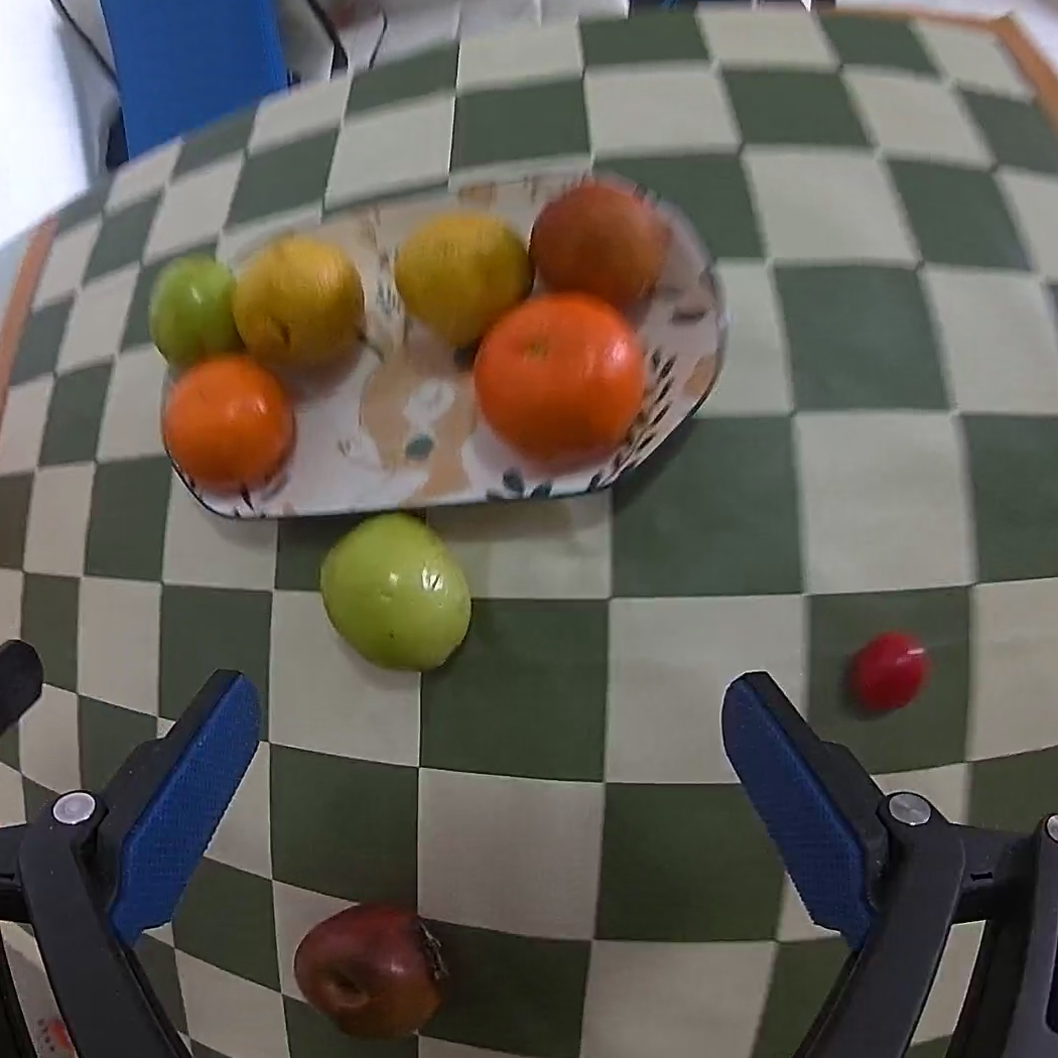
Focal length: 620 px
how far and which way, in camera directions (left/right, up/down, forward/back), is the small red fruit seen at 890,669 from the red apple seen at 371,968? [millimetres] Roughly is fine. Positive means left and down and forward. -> -191, -118, 0
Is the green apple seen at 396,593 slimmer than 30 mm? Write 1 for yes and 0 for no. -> 0
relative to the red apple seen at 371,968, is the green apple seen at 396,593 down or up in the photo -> up
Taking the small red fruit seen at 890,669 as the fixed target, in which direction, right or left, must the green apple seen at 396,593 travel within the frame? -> right
